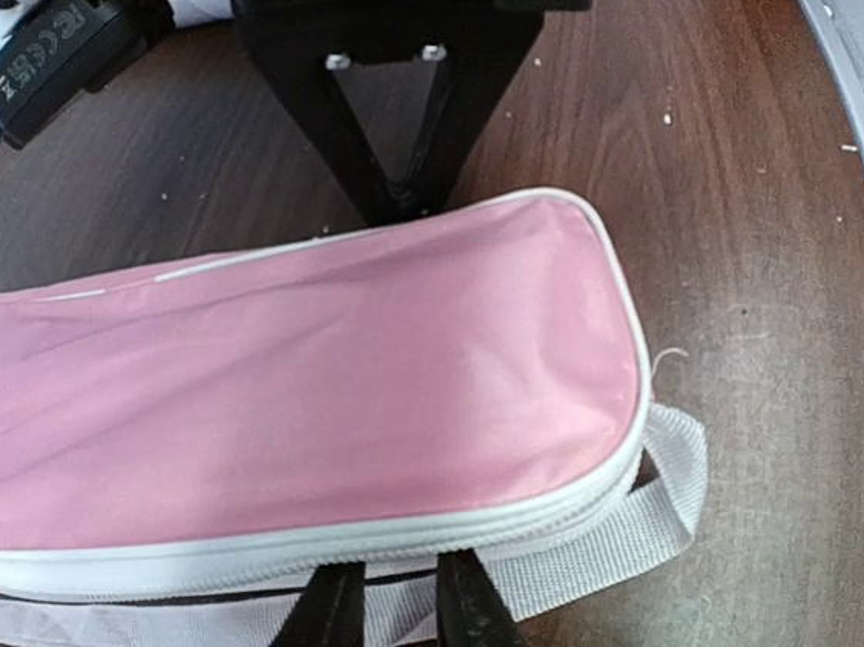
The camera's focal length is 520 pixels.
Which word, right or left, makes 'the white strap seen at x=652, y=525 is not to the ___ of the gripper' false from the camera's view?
Right.
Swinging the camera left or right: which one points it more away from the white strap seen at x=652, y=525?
Left.
